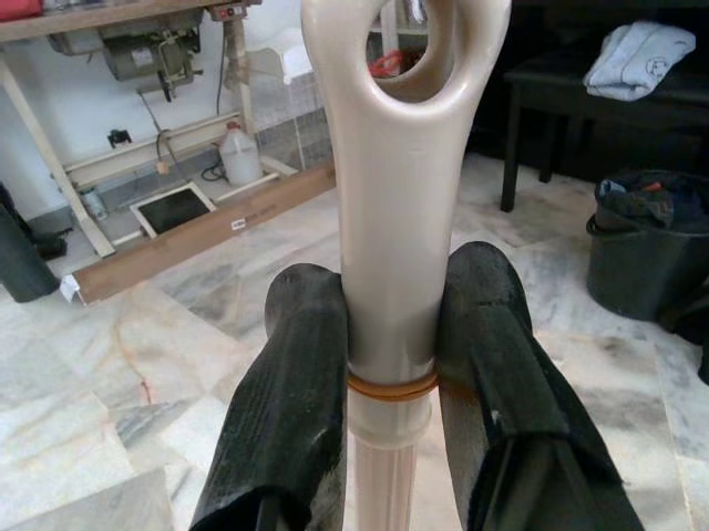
Prompt: Which one is farther, camera-wise: the broom handle at column 388, row 278 or the point at column 213, row 379?
Response: The more distant is the point at column 213, row 379.

Prompt: Distance, the broom handle at column 388, row 278 to the point at column 624, row 84, in inches?
Response: Just about 47.8 inches.

Prompt: i need the depth for the point at column 454, row 186
Use inches.
Response: Approximately 3.0 inches.

Prompt: The point at column 686, row 117 or the point at column 83, row 221, which one's closer?
Response: The point at column 686, row 117 sits closer.

Prompt: Any idea how far the point at column 686, row 117 is from the point at column 228, row 320, in inches?
Response: They're about 47.2 inches apart.

